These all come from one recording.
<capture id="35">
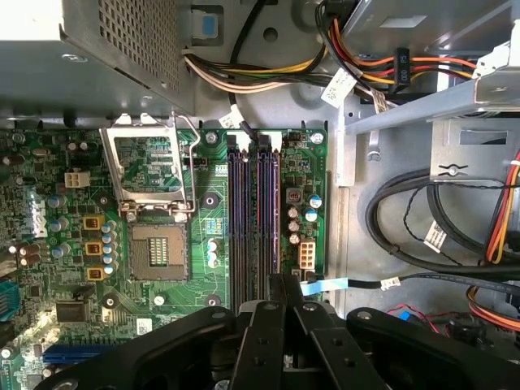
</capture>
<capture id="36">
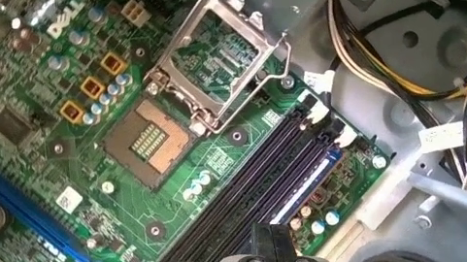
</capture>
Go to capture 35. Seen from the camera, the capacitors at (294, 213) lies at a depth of 8 in.
